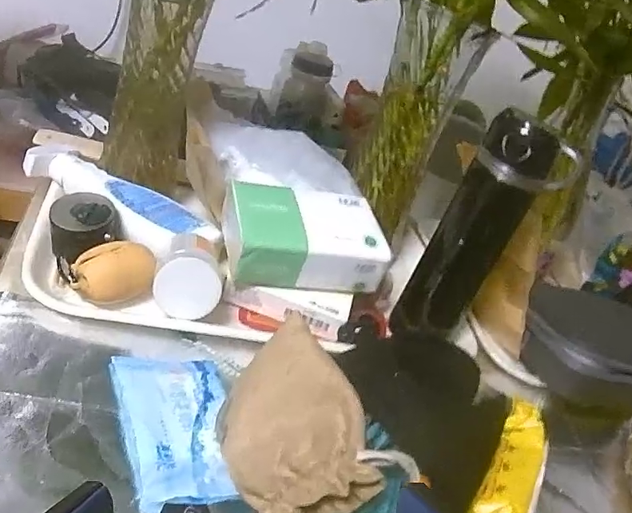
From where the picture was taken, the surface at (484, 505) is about 316 millimeters away.
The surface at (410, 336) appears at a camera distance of 361 millimeters.
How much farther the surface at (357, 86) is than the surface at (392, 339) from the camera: 643 millimeters.
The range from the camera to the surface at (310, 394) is 320 millimeters.
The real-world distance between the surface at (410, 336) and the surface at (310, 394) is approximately 79 millimeters.
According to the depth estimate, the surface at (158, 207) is 530 millimeters from the camera.
